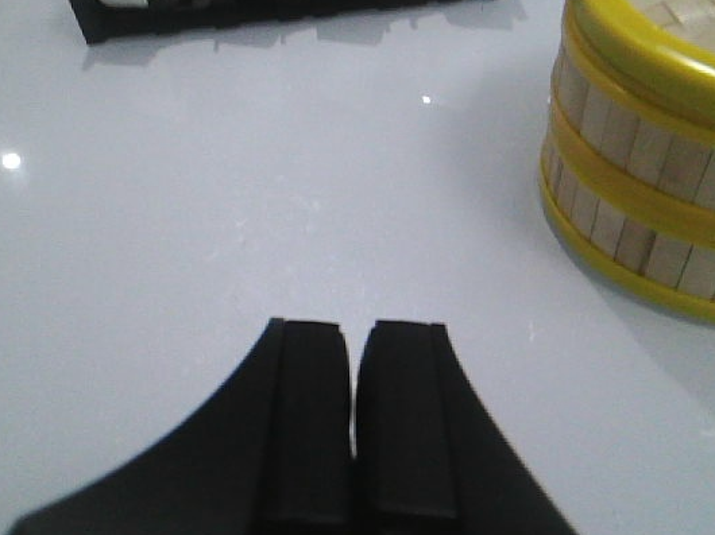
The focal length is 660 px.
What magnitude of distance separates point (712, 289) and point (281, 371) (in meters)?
0.323

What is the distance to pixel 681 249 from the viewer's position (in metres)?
0.345

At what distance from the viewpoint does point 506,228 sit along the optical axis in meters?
0.429

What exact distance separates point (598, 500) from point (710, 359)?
0.104 meters

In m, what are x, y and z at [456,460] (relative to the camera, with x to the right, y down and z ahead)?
(0.012, 0.024, 0.084)

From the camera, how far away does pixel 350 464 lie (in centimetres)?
8.3

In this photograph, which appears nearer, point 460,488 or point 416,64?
point 460,488

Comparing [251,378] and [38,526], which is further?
[251,378]

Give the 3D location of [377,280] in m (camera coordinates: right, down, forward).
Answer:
(0.012, 0.008, 0.409)

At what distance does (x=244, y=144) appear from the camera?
506 millimetres

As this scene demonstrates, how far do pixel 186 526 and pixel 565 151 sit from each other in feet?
1.157

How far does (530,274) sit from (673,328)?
0.268ft

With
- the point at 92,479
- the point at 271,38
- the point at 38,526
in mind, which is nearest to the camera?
the point at 38,526

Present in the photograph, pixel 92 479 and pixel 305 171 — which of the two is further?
pixel 305 171

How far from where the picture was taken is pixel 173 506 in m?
0.070

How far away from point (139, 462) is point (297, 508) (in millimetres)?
19

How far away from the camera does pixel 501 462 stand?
3.29 inches

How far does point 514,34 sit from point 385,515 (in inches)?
22.46

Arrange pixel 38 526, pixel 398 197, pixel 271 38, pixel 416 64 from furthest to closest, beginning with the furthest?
pixel 271 38 → pixel 416 64 → pixel 398 197 → pixel 38 526

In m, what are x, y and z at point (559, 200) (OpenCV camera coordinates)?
(0.125, -0.042, 0.409)

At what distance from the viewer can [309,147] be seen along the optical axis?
1.638 feet

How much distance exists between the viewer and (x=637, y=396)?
346 mm

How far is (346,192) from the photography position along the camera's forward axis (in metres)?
0.463
